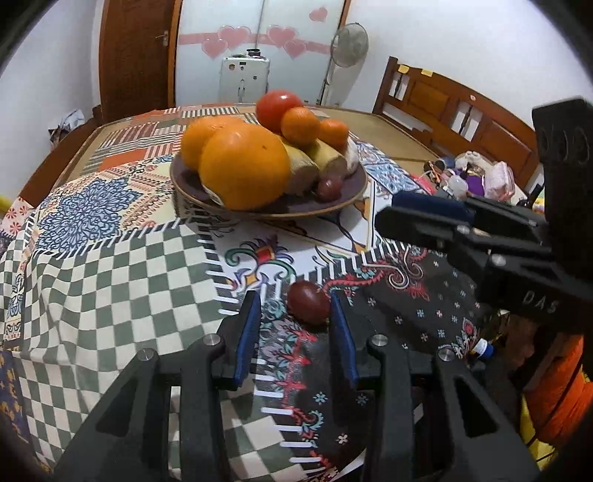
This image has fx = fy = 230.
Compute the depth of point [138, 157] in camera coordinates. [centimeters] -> approx. 57.6 centimeters
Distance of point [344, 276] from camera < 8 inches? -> yes
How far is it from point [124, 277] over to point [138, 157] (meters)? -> approx. 0.671 meters
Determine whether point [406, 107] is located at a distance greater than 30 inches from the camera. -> yes
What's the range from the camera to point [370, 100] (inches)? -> approx. 61.7 inches
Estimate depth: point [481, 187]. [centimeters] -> approx. 71.5 centimeters
